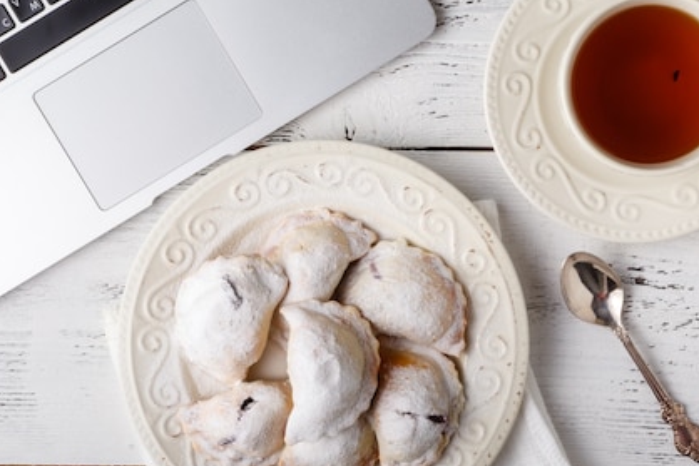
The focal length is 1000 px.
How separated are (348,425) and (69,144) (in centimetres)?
32

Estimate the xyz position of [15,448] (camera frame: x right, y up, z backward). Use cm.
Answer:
(-30, -19, -90)

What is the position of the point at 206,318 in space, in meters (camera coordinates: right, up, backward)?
(-0.11, -0.07, -0.79)

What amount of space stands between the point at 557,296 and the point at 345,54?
0.91ft

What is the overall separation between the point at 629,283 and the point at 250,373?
1.12 feet

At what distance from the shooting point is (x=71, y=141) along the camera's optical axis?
829 mm

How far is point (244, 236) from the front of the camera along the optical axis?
2.74ft

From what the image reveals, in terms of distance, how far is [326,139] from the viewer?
862 millimetres

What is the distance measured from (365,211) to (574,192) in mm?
172

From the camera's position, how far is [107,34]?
0.82 metres

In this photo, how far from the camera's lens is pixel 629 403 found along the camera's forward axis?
877mm

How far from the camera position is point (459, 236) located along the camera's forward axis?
83 centimetres

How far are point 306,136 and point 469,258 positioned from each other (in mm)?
177

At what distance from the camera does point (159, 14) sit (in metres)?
0.82

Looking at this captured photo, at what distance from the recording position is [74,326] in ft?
2.90

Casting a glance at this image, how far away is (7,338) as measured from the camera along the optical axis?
0.89 metres

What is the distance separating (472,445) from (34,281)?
0.40m

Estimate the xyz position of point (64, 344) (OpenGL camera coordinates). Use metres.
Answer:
(-0.25, -0.10, -0.89)
